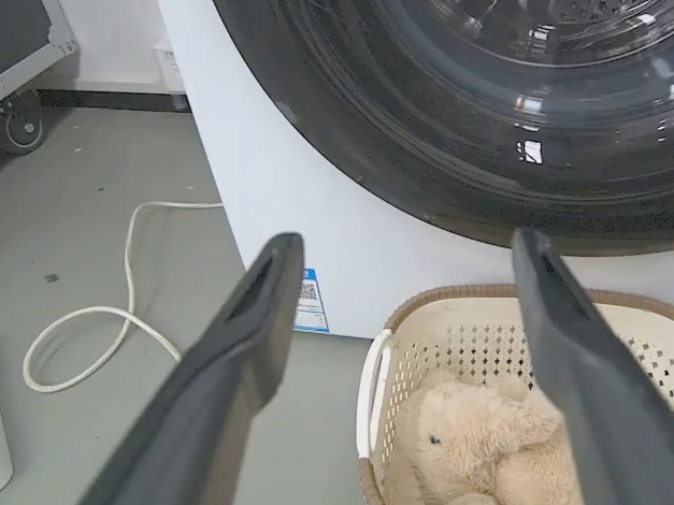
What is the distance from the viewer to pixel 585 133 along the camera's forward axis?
35.6 cm

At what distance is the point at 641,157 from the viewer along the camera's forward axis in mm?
336

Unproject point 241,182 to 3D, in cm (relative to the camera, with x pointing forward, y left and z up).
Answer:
(50.2, 8.7, 6.5)

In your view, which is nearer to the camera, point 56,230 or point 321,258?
point 321,258

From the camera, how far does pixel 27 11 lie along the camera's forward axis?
1.038m

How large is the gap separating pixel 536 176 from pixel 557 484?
0.780 feet

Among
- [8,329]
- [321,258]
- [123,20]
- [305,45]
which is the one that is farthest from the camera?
[123,20]

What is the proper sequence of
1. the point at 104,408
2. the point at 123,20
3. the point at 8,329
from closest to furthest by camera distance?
the point at 104,408, the point at 8,329, the point at 123,20

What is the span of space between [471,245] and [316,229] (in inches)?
5.88

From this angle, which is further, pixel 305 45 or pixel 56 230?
pixel 56 230

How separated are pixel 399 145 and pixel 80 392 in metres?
0.520

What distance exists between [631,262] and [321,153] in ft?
0.945

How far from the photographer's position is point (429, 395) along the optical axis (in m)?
0.478

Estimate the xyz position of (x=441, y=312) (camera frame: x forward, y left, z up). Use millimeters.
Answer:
(506, -100, -58)

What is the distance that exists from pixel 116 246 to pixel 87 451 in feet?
1.151

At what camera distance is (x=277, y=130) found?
1.478ft

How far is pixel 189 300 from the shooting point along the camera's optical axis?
765 mm

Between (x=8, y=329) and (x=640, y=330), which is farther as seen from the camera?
(x=8, y=329)

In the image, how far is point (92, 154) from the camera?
1.113 m

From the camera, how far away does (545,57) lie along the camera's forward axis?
376 mm

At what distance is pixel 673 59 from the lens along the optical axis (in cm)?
34.0

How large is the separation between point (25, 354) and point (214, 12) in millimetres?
565

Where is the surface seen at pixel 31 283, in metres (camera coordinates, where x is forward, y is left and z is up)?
(0.852, 0.445, -0.043)
